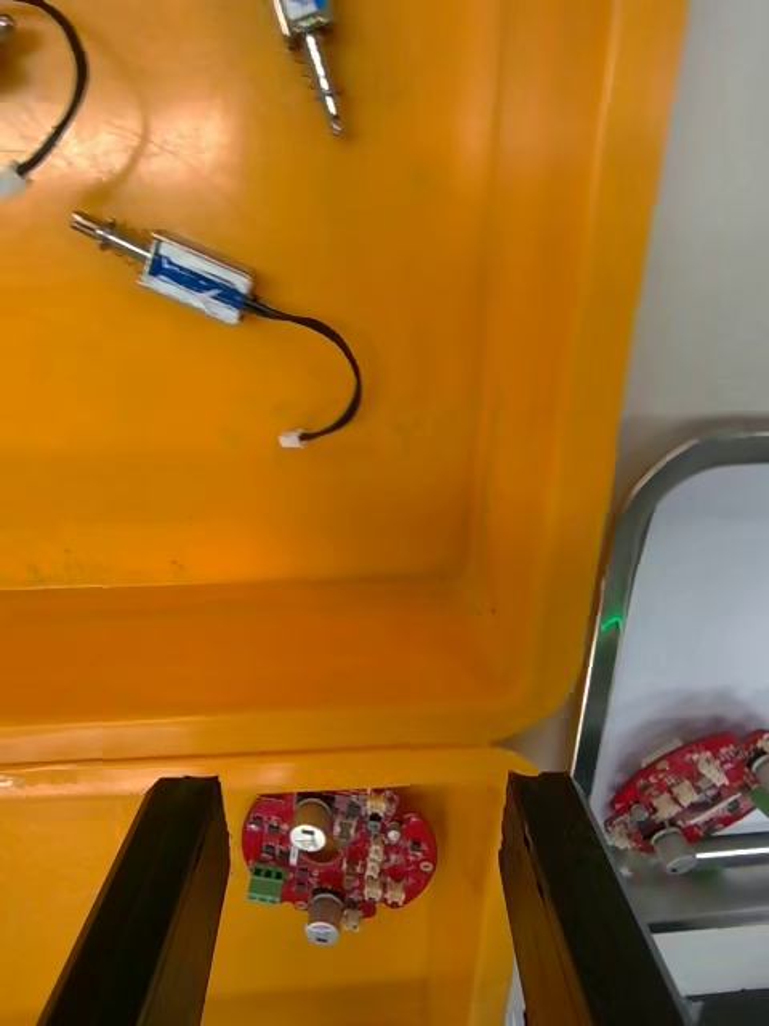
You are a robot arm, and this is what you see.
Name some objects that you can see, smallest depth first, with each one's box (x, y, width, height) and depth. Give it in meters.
orange plastic bin: [0, 0, 684, 1026], 0.235 m
red circuit board: [604, 733, 151, 118], 0.282 m
red circuit board: [242, 790, 195, 129], 0.285 m
metal tray: [570, 423, 199, 508], 0.305 m

